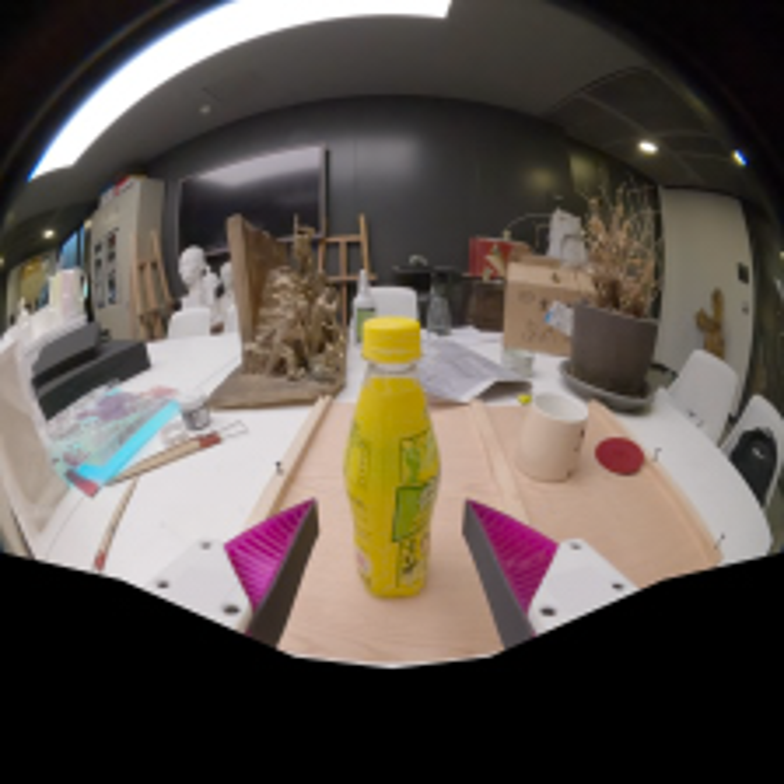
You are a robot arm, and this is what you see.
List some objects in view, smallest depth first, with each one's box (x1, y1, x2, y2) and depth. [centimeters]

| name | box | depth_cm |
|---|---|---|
| yellow plastic bottle | [343, 318, 441, 598] | 16.3 |
| wooden drawing board | [276, 402, 718, 665] | 19.3 |
| white mug | [514, 392, 588, 483] | 33.4 |
| red round coaster | [595, 438, 644, 476] | 37.2 |
| small glass jar | [178, 392, 210, 430] | 46.2 |
| potted dried plant | [570, 186, 662, 396] | 49.7 |
| brown driftwood sculpture | [210, 217, 346, 410] | 59.9 |
| cardboard box | [504, 256, 595, 357] | 81.3 |
| white chair | [168, 308, 210, 340] | 159.4 |
| white chair | [371, 287, 420, 322] | 183.5 |
| white plaster bust | [178, 245, 210, 308] | 194.9 |
| wooden easel | [133, 231, 175, 340] | 200.6 |
| wooden easel | [318, 214, 374, 326] | 235.2 |

